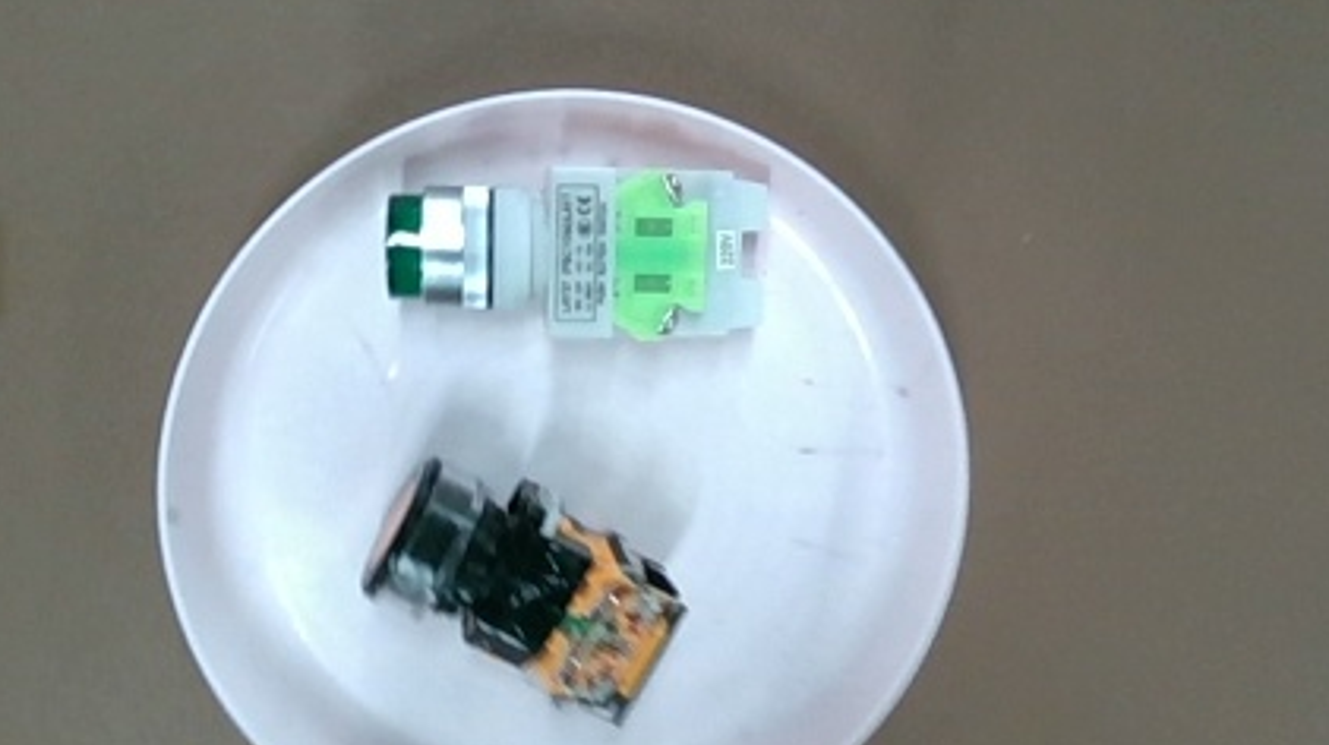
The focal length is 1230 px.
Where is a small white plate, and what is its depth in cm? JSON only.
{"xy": [784, 462], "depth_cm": 30.2}
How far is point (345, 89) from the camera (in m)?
0.274
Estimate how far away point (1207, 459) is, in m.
0.315
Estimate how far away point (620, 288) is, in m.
0.261
